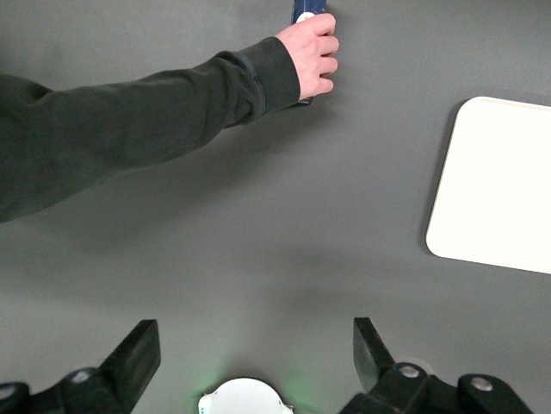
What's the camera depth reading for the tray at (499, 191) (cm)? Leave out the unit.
54.0
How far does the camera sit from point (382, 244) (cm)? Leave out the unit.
58.2
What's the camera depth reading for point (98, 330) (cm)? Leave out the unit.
66.6
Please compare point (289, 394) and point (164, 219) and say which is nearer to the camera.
point (164, 219)
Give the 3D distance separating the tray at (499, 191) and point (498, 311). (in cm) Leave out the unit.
24.0
